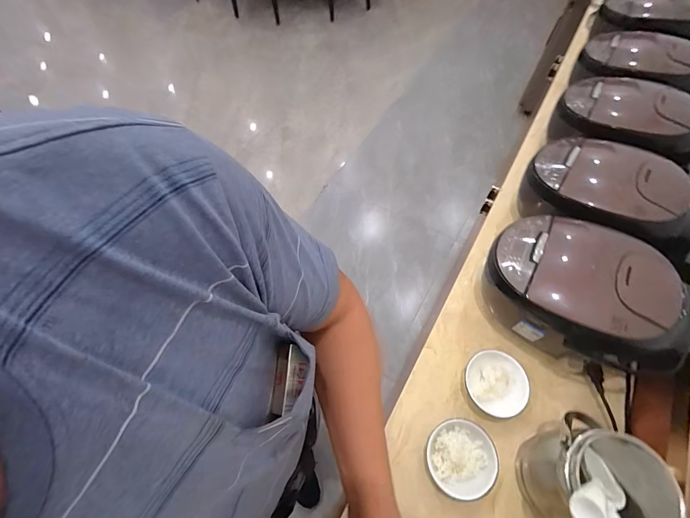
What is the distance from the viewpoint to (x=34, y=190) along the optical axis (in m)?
0.158

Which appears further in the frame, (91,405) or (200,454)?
(200,454)

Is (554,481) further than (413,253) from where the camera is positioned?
No

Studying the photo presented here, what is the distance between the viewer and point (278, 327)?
0.260 meters

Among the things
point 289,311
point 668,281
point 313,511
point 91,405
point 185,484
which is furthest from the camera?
point 313,511

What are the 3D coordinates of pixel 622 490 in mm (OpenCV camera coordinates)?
(406, 338, 468)

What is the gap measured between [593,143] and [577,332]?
43.9 cm

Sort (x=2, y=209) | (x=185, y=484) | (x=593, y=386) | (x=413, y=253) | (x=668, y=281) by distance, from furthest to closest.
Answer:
(x=413, y=253), (x=593, y=386), (x=668, y=281), (x=185, y=484), (x=2, y=209)

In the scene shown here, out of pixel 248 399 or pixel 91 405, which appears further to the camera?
pixel 248 399

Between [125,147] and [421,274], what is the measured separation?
1.529m

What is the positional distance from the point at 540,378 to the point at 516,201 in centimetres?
41.8

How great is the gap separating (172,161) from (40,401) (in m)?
0.132

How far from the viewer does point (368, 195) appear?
1.804 meters

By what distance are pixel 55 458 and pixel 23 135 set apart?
153 millimetres

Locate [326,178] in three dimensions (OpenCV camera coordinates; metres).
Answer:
(-0.103, -0.478, 1.952)

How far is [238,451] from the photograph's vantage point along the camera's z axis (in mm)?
254

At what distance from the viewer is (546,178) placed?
67.8 centimetres

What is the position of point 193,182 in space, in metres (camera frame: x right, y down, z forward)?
(-0.088, -0.045, 0.196)

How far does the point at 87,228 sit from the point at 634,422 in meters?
0.802

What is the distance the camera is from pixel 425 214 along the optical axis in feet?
5.666

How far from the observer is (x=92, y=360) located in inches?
6.74

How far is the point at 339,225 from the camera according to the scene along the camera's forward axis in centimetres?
175.8

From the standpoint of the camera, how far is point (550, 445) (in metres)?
0.519
